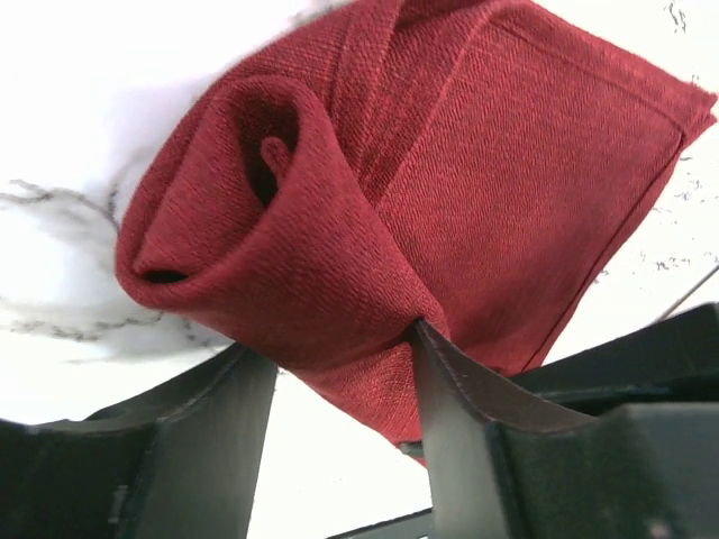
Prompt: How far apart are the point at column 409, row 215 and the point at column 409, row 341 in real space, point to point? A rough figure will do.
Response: ~0.04 m

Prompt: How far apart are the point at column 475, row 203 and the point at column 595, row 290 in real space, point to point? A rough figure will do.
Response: ~0.14 m

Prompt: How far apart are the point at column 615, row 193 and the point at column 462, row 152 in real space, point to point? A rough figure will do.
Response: ~0.10 m

